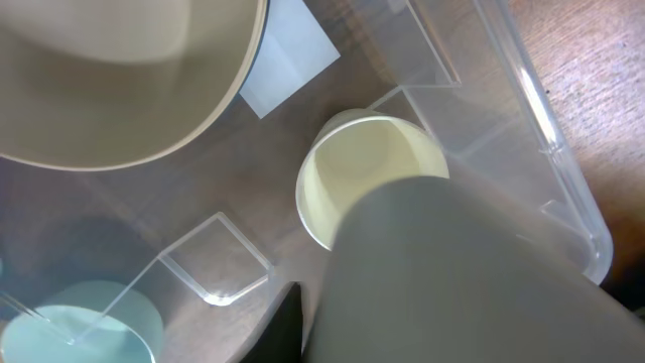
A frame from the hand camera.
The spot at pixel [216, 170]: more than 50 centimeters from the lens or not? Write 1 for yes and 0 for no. 0
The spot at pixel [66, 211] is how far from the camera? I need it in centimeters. 26.6 centimeters
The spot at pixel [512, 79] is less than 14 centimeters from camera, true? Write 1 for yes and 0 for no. 0
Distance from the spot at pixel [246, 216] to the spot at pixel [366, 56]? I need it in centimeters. 15.4 centimeters
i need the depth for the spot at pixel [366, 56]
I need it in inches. 8.9 inches
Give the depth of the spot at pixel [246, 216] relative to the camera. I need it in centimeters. 27.1 centimeters
